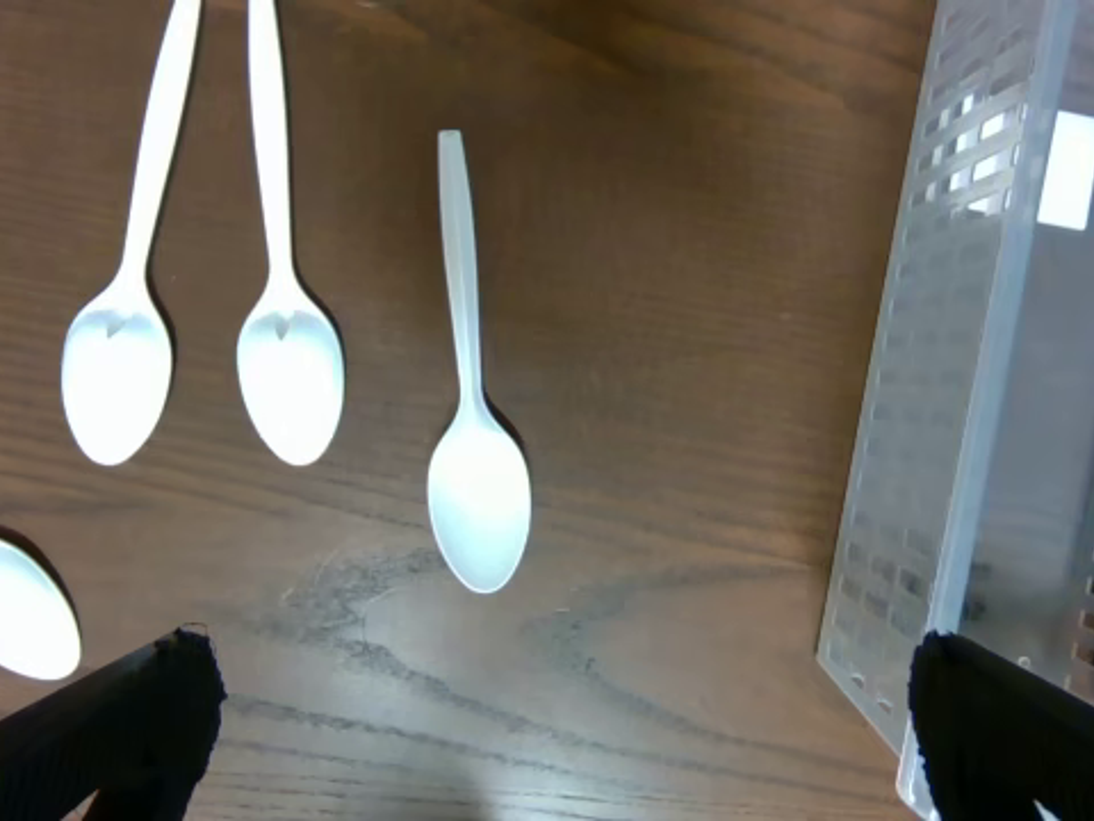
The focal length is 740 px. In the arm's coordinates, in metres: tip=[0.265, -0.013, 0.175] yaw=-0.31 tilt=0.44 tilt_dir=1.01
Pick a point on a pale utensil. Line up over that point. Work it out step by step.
Pale utensil: pixel (477, 491)
Going straight down, the gripper lands at: (498, 485)
Gap right in the picture ≈ -0.008 m
Gap up in the picture ≈ -0.002 m
Picture right, in the arm's axes = (cos(yaw), sin(yaw)) = (cos(-0.31), sin(-0.31)) = (0.952, -0.305)
Picture up, in the arm's axes = (-sin(yaw), cos(yaw)) = (0.305, 0.952)
Move = gap right × picture right + gap up × picture up = -0.008 × (0.952, -0.305) + (-0.002) × (0.305, 0.952) = (-0.008, 0.001) m
New position = tip + move = (0.265, -0.013) + (-0.008, 0.001) = (0.257, -0.012) m
Length of the move = √((-0.008)² + 0.001²) = 0.008 m
Already lined up (within 0.02 m)? 0.008 < 0.02, so yes
